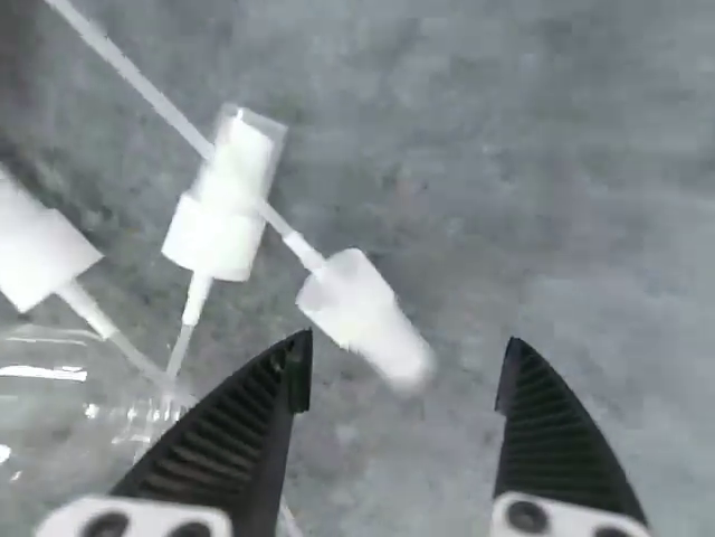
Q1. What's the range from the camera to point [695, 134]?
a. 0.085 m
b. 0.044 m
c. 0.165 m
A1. c

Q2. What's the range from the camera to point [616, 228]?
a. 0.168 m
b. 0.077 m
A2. a

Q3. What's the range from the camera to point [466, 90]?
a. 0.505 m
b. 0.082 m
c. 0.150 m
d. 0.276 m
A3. c

